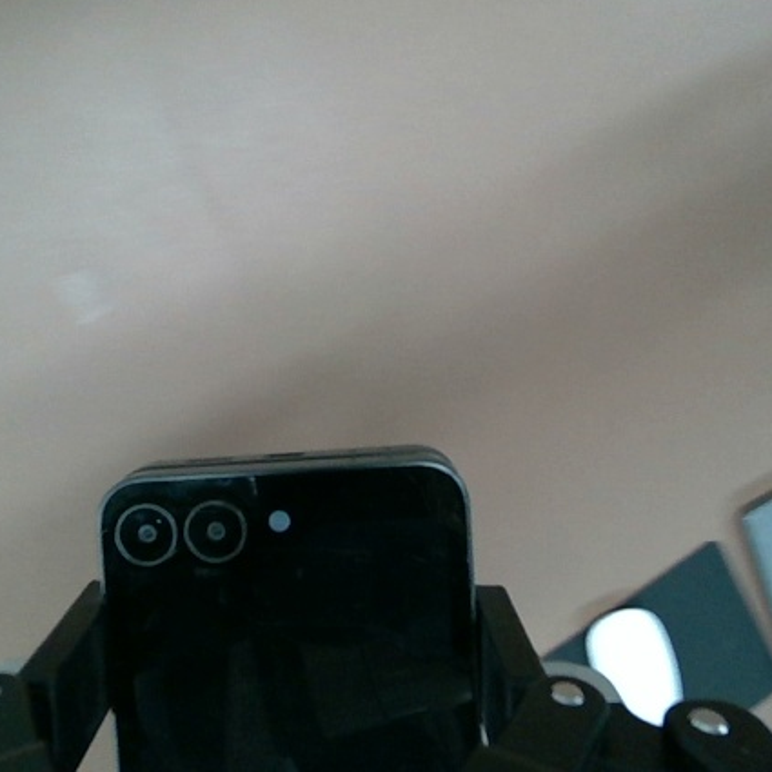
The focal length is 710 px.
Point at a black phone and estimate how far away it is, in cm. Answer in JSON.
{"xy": [293, 618], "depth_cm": 12.9}
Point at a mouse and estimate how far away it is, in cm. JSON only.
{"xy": [629, 643], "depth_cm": 53.8}
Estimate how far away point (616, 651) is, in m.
0.537
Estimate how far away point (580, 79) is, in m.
0.476
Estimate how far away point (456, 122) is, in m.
0.465
